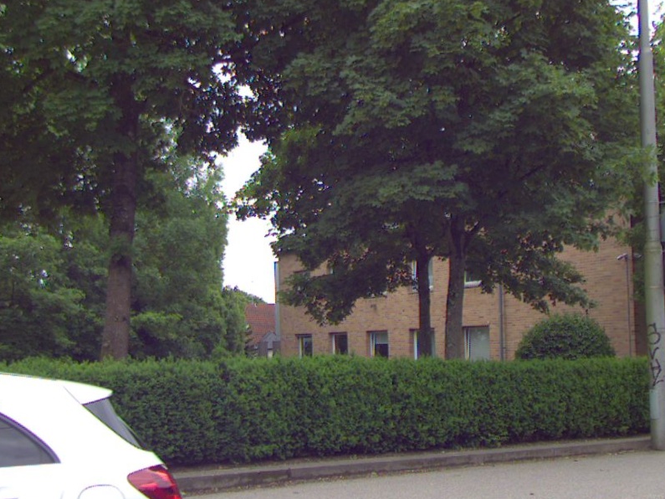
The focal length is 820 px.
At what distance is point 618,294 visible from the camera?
2619 centimetres

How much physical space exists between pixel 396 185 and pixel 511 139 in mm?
1678

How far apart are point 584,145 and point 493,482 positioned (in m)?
5.95

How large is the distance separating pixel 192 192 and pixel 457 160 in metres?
25.9

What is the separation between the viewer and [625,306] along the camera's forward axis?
26.0 m

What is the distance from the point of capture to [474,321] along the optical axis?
103ft

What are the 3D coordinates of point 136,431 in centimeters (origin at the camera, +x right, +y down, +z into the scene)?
(-81, 72, 331)

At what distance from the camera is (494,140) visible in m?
11.9

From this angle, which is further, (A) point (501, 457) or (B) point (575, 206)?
(B) point (575, 206)

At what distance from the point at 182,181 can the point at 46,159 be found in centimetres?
2220

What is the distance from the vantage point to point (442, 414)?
37.4ft

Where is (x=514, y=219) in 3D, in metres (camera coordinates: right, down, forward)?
(2.66, -0.40, 12.70)

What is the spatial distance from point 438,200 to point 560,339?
12150mm

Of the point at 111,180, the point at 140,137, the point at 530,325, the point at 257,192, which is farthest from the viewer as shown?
the point at 530,325

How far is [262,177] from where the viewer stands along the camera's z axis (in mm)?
20415

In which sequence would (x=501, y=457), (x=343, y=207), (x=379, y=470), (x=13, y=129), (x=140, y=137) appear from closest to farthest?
1. (x=379, y=470)
2. (x=501, y=457)
3. (x=343, y=207)
4. (x=13, y=129)
5. (x=140, y=137)

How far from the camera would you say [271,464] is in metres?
9.62

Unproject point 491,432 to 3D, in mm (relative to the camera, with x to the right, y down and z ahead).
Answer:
(2255, 2531, 11952)

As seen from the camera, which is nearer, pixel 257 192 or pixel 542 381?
pixel 542 381

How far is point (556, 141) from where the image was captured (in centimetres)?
1225

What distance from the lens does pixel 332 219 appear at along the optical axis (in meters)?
12.6

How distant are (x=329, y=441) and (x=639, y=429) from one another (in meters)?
6.52

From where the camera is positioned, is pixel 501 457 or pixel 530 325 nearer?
pixel 501 457
